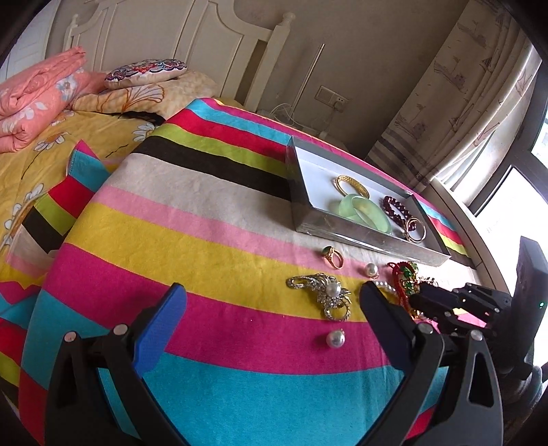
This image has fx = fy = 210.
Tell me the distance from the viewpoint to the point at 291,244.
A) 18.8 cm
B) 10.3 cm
A

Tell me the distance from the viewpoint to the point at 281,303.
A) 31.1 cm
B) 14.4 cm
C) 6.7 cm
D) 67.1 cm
B

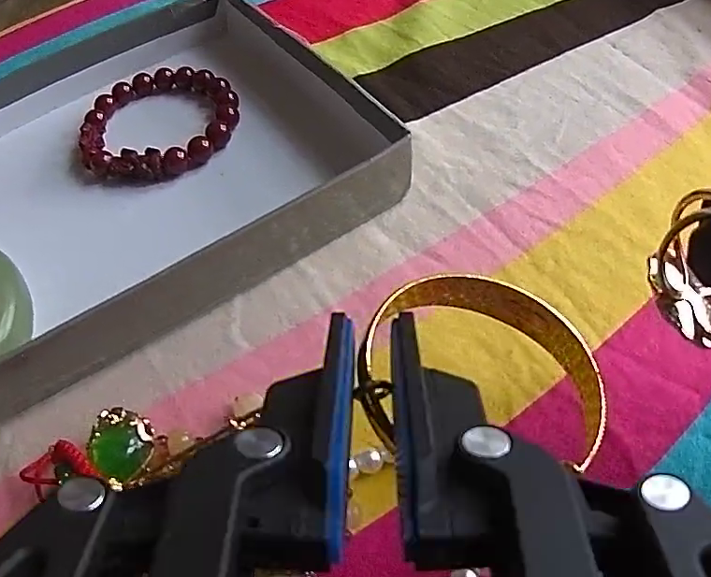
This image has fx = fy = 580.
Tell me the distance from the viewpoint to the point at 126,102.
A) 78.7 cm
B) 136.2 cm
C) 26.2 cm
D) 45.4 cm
C

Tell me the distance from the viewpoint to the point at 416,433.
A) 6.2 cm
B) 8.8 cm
B

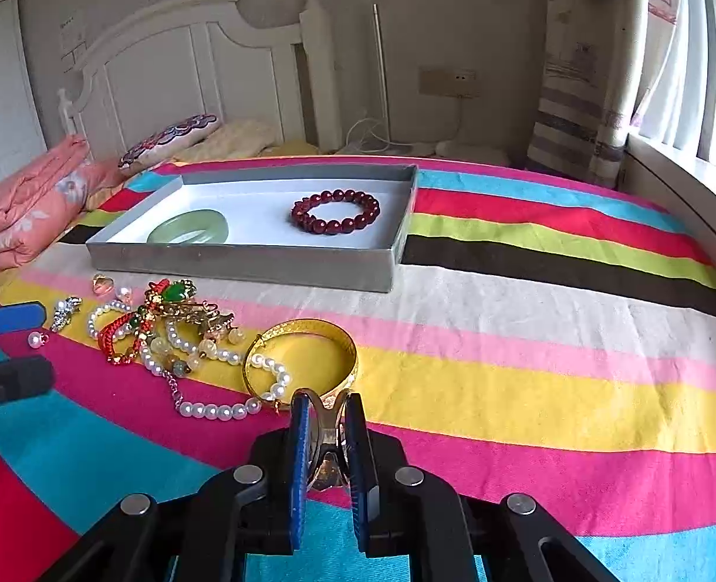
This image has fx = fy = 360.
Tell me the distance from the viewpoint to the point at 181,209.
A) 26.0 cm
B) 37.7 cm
B

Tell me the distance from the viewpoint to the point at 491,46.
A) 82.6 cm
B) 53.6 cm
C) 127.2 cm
A

